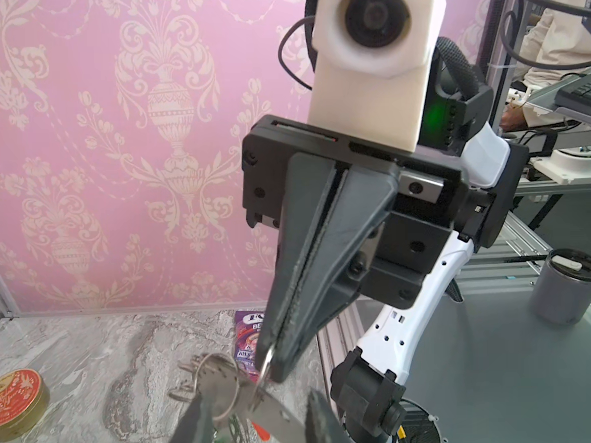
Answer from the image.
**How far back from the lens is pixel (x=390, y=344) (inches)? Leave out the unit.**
18

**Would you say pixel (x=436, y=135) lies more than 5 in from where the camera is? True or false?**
True

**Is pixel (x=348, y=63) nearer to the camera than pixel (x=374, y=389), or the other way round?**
pixel (x=348, y=63)

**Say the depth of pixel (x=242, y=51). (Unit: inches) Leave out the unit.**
21

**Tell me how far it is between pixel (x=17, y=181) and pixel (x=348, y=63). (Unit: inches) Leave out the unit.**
29

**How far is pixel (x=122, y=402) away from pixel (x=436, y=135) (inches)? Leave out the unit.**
24

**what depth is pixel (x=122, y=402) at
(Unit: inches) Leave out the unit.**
22

